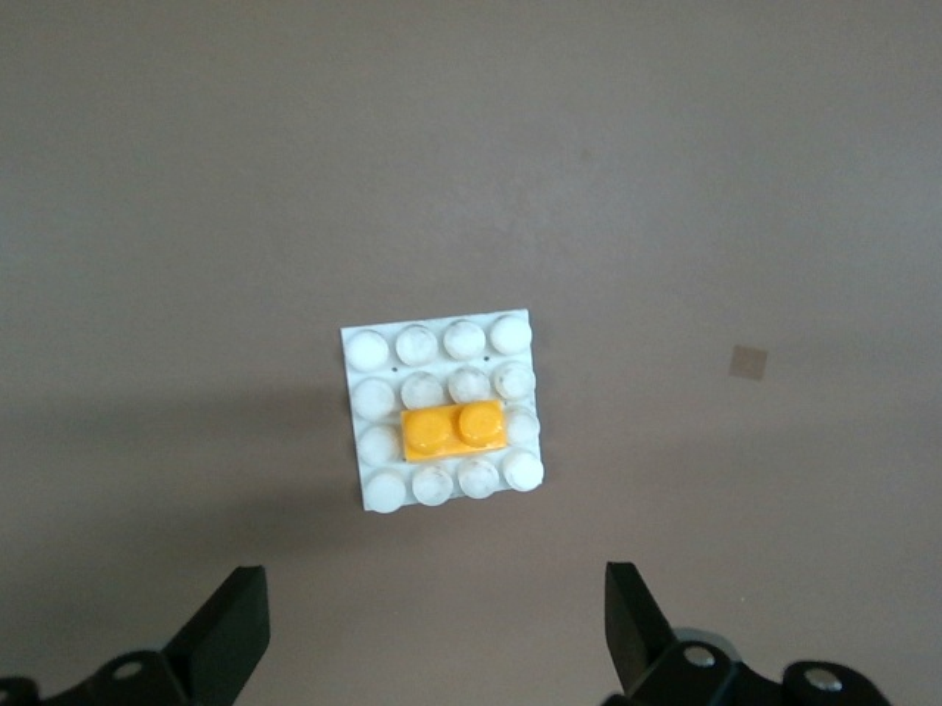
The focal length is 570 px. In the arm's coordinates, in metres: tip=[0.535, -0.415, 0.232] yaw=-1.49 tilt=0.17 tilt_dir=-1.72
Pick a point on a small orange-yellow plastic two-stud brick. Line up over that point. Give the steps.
Small orange-yellow plastic two-stud brick: pixel (449, 430)
Where the gripper would land: (408, 430)
Error right in the picture ≈ 0.024 m
Error up in the picture ≈ -0.001 m
Picture right, in the arm's axes = (cos(yaw), sin(yaw)) = (cos(-1.49), sin(-1.49)) = (0.081, -0.997)
Picture up, in the arm's axes = (-sin(yaw), cos(yaw)) = (0.997, 0.081)
Move = error right · picture right + error up · picture up = 0.024 · (0.081, -0.997) + (-0.001) · (0.997, 0.081) = (0.001, -0.024) m
Target = tip + move = (0.535, -0.415) + (0.001, -0.024) = (0.536, -0.439) m
Distance to move = √(0.001² + (-0.024)²) = 0.024 m
Already lined up (within 0.02 m)? 0.024 ≥ 0.02, so no
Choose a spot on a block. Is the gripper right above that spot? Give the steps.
Block: pixel (446, 368)
Where the gripper would land: (408, 430)
Error right in the picture ≈ 0.029 m
Error up in the picture ≈ 0.028 m
Picture right, in the arm's axes = (cos(yaw), sin(yaw)) = (cos(-1.49), sin(-1.49)) = (0.081, -0.997)
Picture up, in the arm's axes = (-sin(yaw), cos(yaw)) = (0.997, 0.081)
Move = error right · picture right + error up · picture up = 0.029 · (0.081, -0.997) + 0.028 · (0.997, 0.081) = (0.030, -0.027) m
Target = tip + move = (0.535, -0.415) + (0.030, -0.027) = (0.565, -0.442) m
Distance to move = √(0.030² + (-0.027)²) = 0.040 m
Lined up (within 0.02 m)? 0.040 ≥ 0.02, so no
